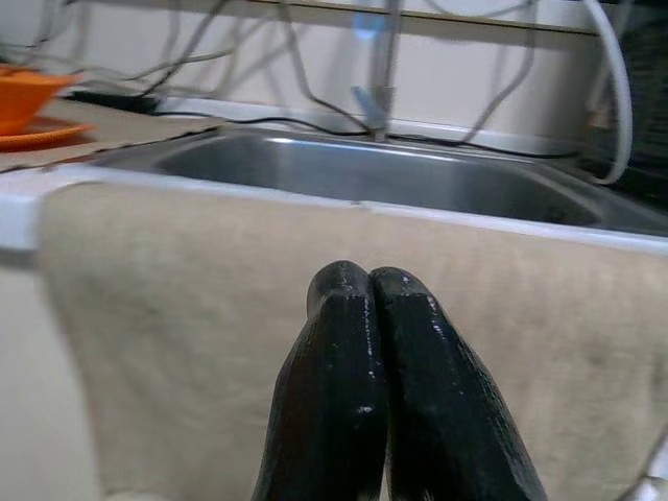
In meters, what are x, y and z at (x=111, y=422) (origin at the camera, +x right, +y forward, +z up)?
(-0.167, 0.311, -0.132)

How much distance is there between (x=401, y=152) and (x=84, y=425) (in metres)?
0.543

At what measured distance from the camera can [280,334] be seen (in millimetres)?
252

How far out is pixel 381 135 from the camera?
0.691m

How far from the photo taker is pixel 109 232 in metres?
0.246

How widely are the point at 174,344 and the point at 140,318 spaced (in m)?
0.027

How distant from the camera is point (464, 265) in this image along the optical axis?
23.4 cm

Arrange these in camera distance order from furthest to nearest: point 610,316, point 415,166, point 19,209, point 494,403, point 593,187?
point 415,166 > point 593,187 > point 19,209 > point 610,316 > point 494,403

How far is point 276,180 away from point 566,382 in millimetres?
531

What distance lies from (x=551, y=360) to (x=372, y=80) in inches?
24.09

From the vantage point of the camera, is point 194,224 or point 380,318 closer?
point 380,318

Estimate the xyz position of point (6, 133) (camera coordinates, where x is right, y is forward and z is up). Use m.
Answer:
(-0.306, 0.388, 0.105)

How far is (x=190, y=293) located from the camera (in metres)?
0.248

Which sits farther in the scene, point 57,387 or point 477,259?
point 57,387

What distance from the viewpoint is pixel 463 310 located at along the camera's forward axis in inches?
9.20

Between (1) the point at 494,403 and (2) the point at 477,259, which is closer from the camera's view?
(1) the point at 494,403

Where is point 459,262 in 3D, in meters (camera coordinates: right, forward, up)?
(0.070, 0.235, -0.009)

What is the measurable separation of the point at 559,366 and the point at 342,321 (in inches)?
8.83

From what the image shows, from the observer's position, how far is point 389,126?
29.40 inches

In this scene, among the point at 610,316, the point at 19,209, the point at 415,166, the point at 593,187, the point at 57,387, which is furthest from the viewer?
the point at 415,166

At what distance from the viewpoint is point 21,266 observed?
11.11 inches

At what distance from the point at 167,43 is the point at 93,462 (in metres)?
0.669

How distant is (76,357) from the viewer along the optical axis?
0.949ft
